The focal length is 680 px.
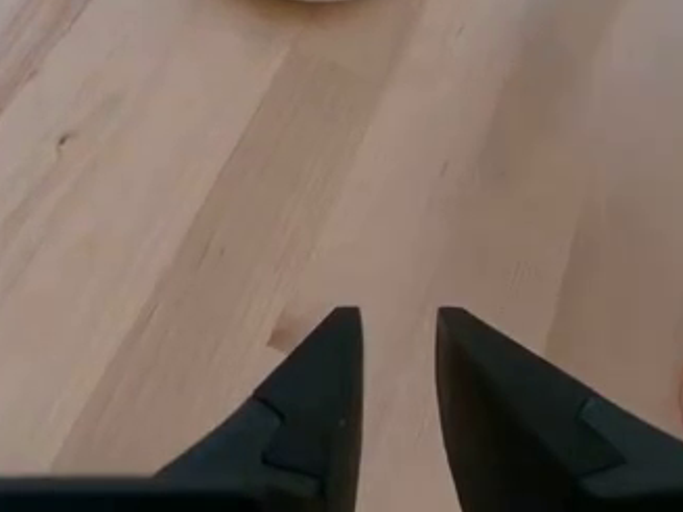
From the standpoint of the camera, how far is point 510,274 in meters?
0.263

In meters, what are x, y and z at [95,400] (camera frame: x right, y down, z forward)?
(-0.083, 0.048, 0.229)

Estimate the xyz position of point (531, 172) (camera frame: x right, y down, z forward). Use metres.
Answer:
(0.080, -0.035, 0.285)

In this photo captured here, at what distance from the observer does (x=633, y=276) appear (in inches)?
10.50

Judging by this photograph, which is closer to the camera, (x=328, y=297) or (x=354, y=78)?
(x=328, y=297)

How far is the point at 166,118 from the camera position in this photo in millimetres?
280

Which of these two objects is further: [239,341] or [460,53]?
[460,53]

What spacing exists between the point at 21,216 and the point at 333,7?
16.6 cm

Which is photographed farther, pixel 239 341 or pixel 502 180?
pixel 502 180

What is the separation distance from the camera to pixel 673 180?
11.36 inches

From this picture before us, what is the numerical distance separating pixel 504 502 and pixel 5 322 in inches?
8.27

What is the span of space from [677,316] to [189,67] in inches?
8.84

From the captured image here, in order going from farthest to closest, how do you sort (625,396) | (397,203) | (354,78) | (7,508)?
(354,78), (397,203), (625,396), (7,508)

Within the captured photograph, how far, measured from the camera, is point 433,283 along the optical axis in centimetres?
25.9

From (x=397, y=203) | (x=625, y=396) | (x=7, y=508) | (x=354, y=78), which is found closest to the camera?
(x=7, y=508)

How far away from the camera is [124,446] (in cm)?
22.3

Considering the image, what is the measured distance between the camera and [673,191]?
28.6cm

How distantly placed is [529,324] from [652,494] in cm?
20.5

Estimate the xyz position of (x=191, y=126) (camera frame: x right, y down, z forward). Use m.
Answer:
(-0.062, -0.054, 0.280)

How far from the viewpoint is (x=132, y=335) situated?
0.240 metres

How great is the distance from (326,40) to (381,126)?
0.052m

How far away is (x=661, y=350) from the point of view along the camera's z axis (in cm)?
25.5

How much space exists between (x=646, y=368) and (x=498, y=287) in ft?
0.201
